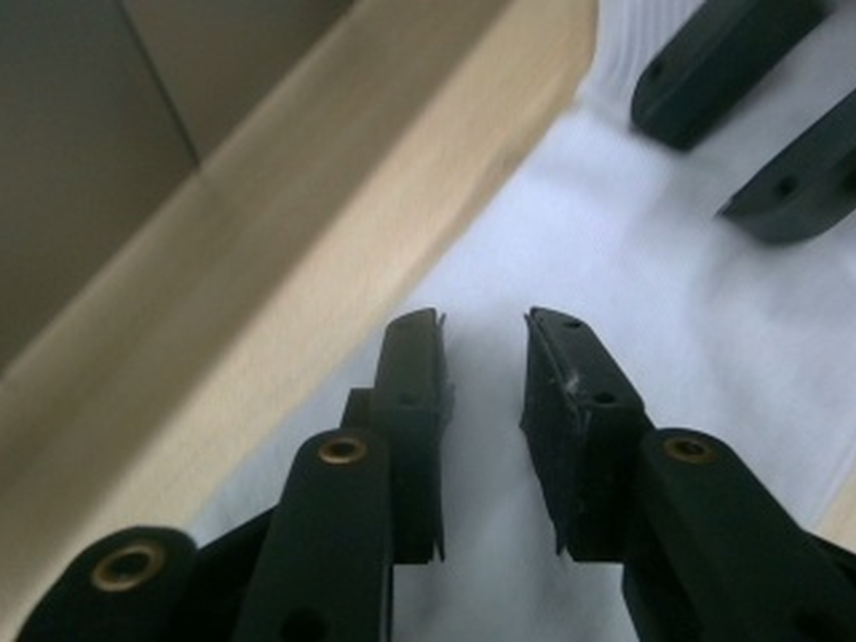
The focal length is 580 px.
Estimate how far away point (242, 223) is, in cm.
12.8
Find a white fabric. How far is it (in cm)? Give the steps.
Position in the image: (771, 341)
Edges: (479, 219), (851, 462)
Apparent size = sqrt((851 - 479)^2 + (462 - 219)^2) = 444 px
Actual size ≈ 9.1 cm
Depth = focal length * actual size / apparent size = 580 * 9.1 / 444 = 11.9 cm
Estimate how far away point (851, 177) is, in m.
0.101
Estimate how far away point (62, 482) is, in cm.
10.7
